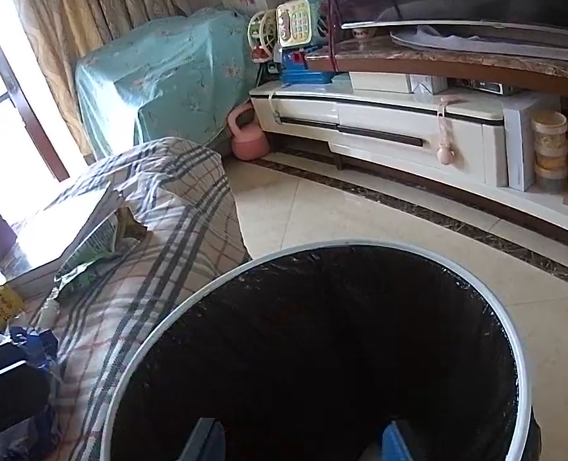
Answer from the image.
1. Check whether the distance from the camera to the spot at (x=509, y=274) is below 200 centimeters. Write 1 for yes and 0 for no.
1
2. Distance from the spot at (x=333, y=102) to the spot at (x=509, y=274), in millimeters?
786 millimeters
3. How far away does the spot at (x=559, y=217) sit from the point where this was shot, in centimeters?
79.9 centimeters
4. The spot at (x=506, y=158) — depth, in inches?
34.8 inches
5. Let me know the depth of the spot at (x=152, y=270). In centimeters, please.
33.1 centimeters
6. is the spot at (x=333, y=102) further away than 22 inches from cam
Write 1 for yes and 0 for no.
1
